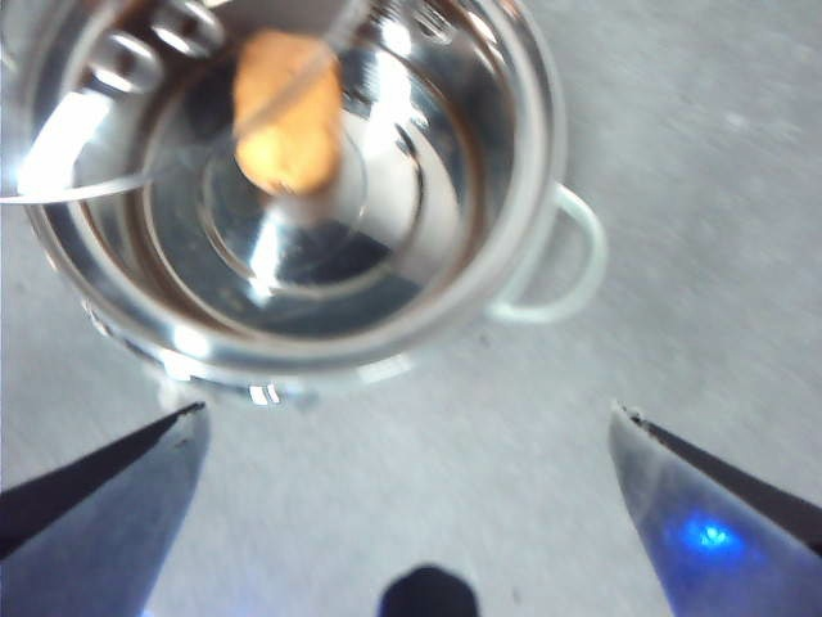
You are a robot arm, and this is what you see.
The longest measurement of the potato is around 3 in.
Along the camera's viewing axis, the potato is 11 in out.
The true width of the potato is 2 in.
